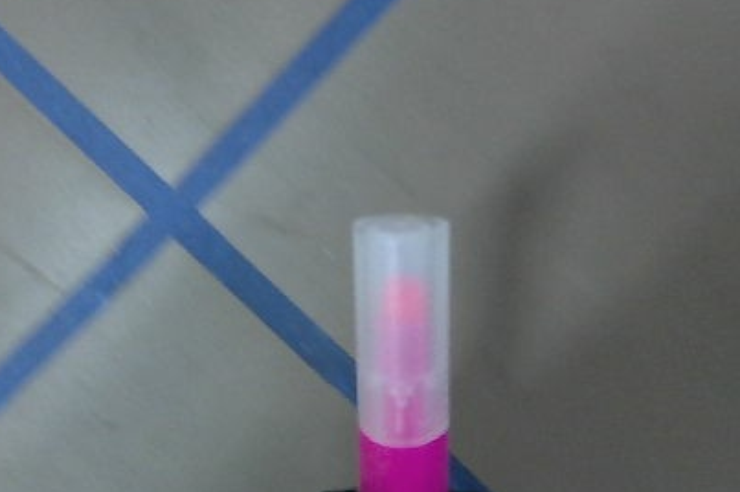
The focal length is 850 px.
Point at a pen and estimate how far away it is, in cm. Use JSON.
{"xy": [401, 250], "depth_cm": 15.1}
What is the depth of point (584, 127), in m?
0.224
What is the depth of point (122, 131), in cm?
23.6
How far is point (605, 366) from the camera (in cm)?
23.0
